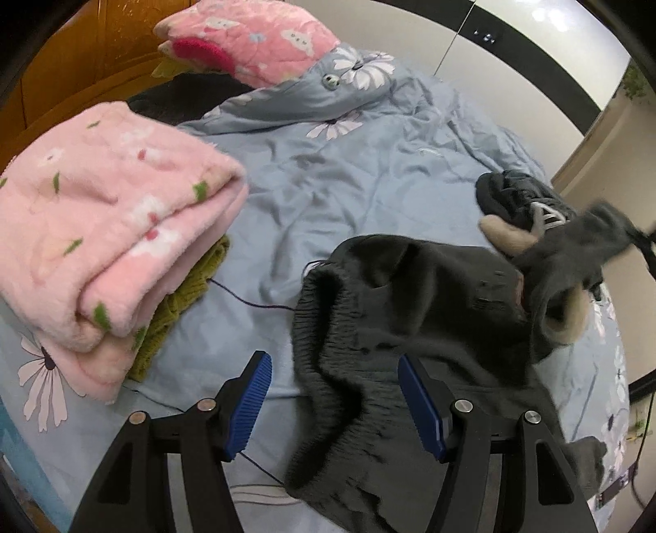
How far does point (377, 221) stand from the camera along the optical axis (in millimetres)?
318

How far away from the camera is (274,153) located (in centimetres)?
33.4

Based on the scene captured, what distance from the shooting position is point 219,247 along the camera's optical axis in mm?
226

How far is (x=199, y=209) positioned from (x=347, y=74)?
40.9 centimetres

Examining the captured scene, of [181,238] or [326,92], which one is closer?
[181,238]

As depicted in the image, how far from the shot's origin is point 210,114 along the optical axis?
0.34 meters

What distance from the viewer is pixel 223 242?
9.14 inches

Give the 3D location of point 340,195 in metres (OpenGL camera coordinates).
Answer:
(0.011, 0.111, -0.290)

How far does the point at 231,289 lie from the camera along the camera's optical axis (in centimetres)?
23.5

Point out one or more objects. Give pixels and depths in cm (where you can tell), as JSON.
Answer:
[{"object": "blue floral bed cover", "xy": [328, 172], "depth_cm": 30.7}, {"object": "folded pink fleece blanket", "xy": [110, 229]}, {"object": "dark grey fleece-lined garment", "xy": [414, 311]}, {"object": "thin cable", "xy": [245, 301]}, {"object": "olive knit", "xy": [180, 303], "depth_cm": 18.9}, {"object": "pink pillow", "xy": [254, 37]}]

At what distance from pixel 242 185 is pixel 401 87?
50.6 cm

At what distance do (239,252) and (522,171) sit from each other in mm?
794

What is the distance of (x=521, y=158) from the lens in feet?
1.88

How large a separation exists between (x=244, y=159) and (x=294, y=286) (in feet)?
0.73

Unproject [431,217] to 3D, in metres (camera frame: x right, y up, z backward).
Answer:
(0.152, 0.106, -0.353)

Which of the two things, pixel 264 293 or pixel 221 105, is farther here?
pixel 221 105

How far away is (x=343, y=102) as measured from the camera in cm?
35.7

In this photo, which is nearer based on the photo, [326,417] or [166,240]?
[166,240]
